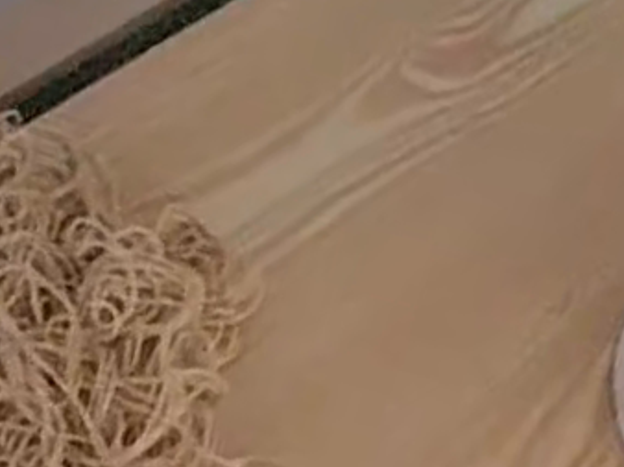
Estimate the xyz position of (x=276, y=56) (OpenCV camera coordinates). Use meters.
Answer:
(-0.018, -0.085, 0.604)

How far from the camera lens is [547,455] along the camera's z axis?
51.6cm

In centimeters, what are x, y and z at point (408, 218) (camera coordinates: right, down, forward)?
(4.3, -0.6, 57.2)

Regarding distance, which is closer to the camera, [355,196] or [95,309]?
[95,309]

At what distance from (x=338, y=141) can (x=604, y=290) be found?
136mm

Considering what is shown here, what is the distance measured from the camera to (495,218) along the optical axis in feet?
1.898

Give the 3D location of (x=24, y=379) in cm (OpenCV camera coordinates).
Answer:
(-10.1, 5.2, 43.2)

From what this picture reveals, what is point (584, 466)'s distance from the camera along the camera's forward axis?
515mm

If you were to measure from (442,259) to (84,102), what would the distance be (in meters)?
0.174

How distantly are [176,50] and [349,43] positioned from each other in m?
0.087

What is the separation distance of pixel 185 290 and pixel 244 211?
0.083 m

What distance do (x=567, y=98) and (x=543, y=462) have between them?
0.620 ft

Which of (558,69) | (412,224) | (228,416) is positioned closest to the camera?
(228,416)

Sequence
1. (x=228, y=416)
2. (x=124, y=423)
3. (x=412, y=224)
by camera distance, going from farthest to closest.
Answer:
(x=412, y=224) > (x=228, y=416) > (x=124, y=423)

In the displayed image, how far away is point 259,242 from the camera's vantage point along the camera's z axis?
54.1 cm

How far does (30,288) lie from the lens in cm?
46.1

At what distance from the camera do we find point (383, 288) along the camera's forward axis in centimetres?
54.9

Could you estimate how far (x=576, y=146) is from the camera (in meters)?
0.602

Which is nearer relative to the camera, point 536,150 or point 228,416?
point 228,416

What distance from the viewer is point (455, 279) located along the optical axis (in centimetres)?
55.7

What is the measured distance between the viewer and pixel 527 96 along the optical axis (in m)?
0.616

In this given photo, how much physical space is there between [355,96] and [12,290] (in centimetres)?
21.4
